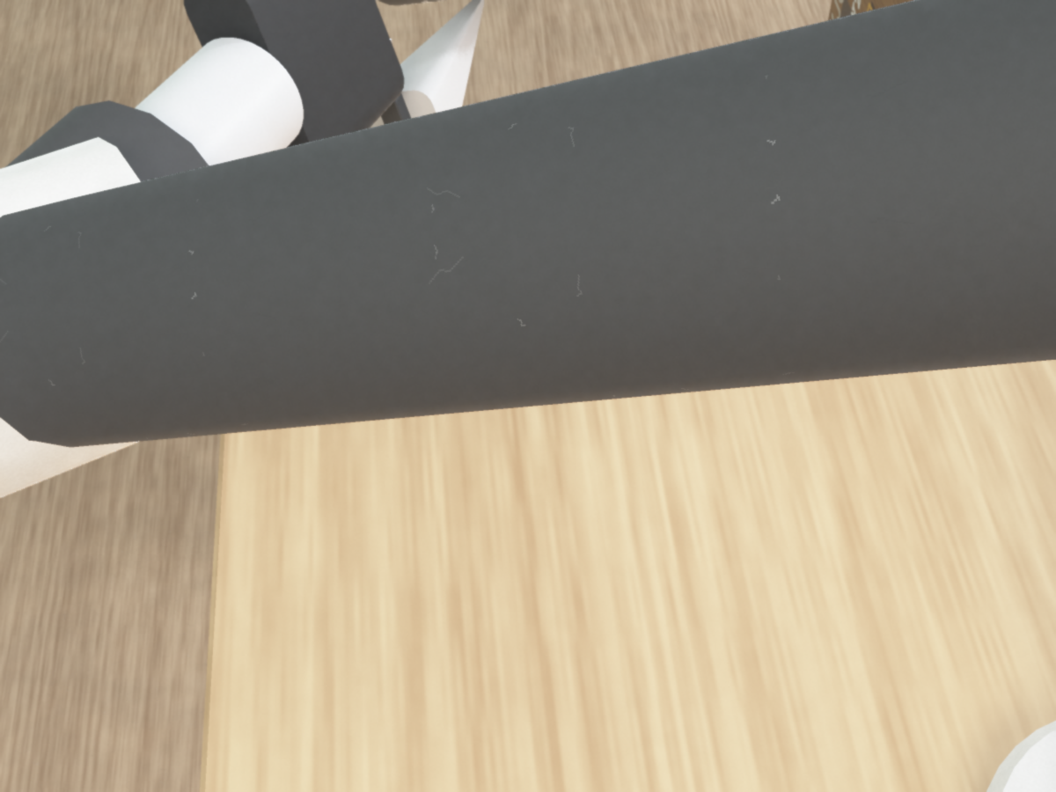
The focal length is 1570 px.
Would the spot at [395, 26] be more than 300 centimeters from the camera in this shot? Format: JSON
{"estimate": false}
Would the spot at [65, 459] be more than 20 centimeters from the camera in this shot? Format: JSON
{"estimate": true}
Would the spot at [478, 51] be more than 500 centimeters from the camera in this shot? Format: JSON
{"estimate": false}
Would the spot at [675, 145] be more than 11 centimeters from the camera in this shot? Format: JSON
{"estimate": true}
